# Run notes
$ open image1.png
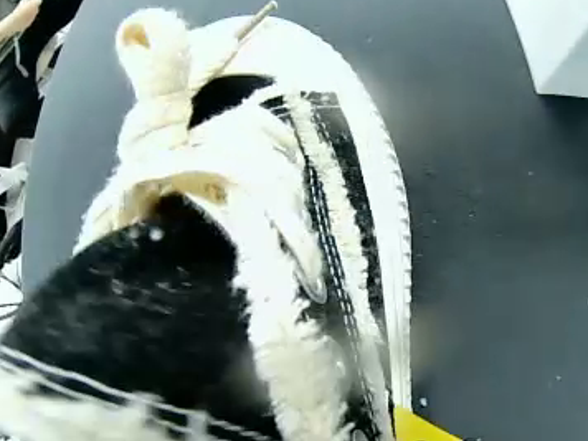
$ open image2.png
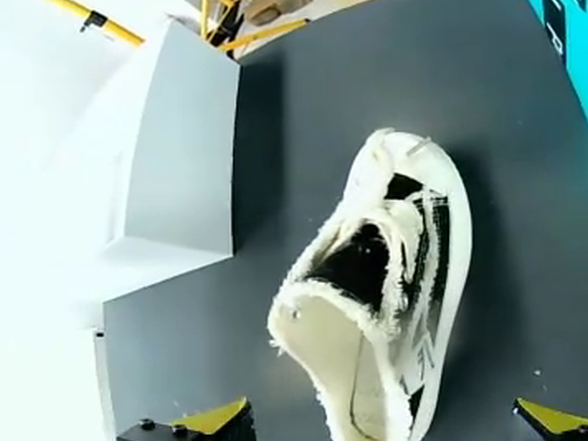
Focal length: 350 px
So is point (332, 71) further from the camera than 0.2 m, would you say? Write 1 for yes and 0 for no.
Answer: 1
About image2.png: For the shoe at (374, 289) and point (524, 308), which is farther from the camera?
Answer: Point (524, 308)
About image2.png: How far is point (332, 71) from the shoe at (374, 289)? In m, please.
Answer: 0.290 m
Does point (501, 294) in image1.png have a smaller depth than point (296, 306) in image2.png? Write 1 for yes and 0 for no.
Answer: 1
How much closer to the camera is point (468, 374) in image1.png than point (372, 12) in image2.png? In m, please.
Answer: 0.246 m
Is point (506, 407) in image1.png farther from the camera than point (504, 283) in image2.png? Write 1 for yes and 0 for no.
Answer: 0
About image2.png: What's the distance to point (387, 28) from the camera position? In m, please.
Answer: 0.354 m
